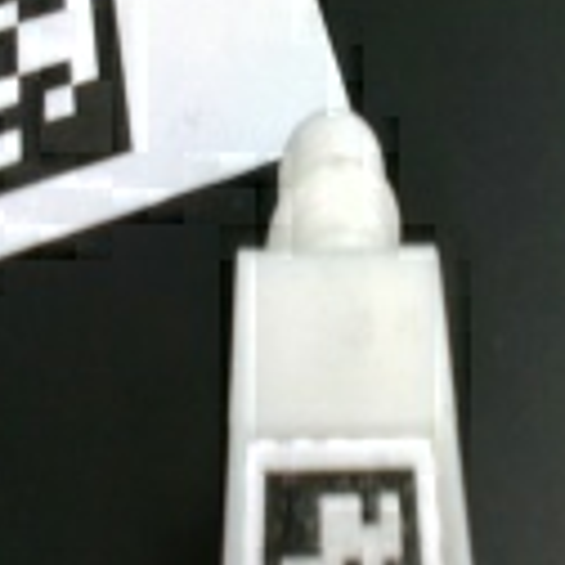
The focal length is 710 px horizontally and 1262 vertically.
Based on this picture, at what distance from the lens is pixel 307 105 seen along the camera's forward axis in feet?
0.544

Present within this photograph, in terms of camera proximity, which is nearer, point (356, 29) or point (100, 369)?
point (100, 369)

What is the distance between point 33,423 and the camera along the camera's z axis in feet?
0.435

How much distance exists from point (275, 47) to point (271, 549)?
0.103 metres

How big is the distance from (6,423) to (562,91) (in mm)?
127

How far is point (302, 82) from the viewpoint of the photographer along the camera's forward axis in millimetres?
169

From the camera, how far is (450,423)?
3.61 inches

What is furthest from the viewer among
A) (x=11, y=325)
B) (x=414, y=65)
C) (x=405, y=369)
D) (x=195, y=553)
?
(x=414, y=65)

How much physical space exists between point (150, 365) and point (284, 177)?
35mm

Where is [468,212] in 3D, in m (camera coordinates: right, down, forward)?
(0.040, -0.008, 0.150)

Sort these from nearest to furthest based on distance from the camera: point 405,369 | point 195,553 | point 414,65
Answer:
point 405,369, point 195,553, point 414,65

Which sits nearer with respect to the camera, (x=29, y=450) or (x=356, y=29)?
(x=29, y=450)

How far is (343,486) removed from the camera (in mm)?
89

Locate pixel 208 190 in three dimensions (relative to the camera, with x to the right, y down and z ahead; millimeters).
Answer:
(-16, -11, 156)

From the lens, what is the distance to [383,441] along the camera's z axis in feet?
0.299

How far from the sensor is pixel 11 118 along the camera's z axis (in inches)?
6.62

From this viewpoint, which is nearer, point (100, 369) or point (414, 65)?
point (100, 369)

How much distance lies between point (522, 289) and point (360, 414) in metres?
0.061

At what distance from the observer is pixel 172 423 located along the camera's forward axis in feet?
0.430

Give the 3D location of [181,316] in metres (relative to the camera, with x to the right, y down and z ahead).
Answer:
(-0.020, 0.004, 0.142)

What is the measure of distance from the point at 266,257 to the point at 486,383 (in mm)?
50

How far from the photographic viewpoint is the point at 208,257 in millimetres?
148

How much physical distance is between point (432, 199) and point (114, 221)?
0.068 meters
